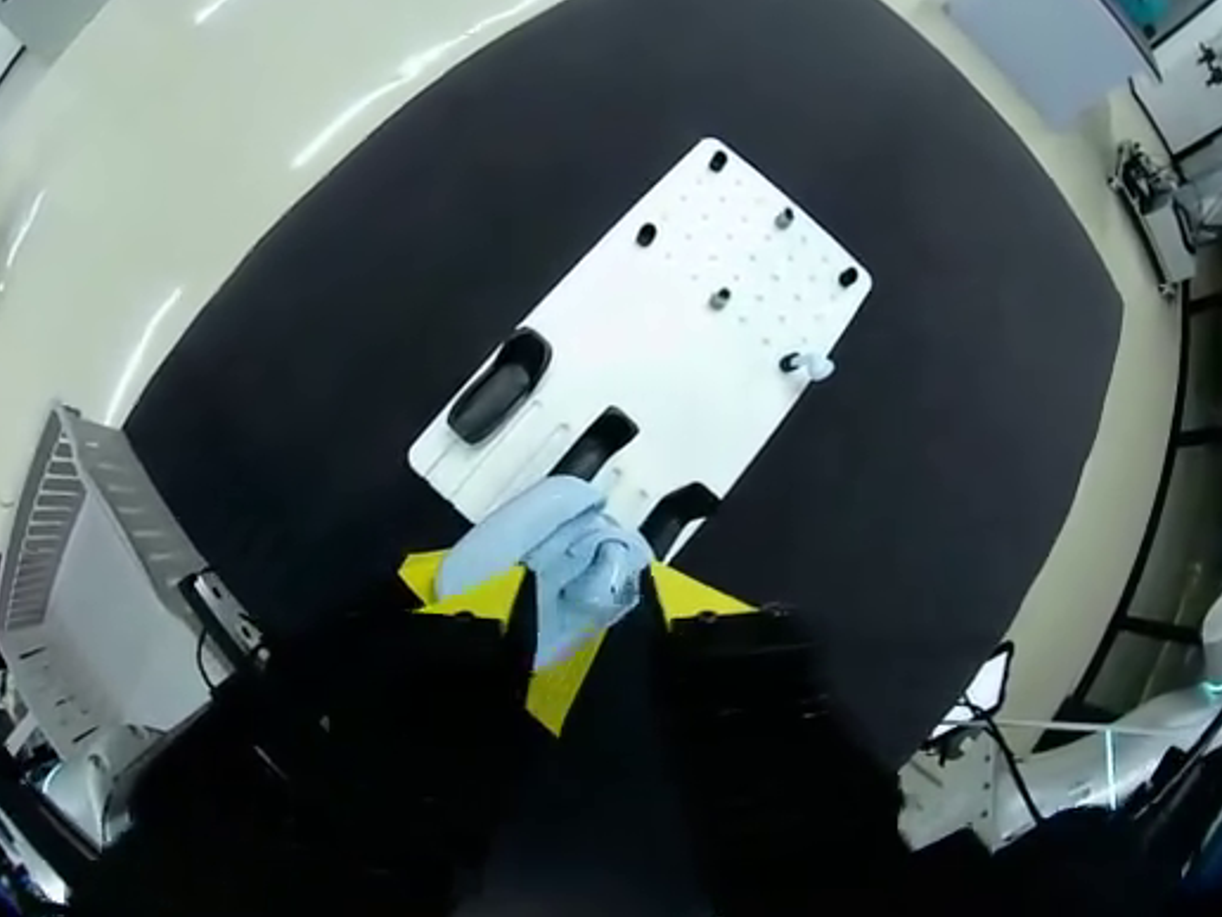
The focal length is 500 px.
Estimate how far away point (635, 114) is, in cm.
32.4
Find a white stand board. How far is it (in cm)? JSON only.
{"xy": [640, 340], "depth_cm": 29.7}
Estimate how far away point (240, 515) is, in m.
0.264
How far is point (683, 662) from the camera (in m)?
0.075
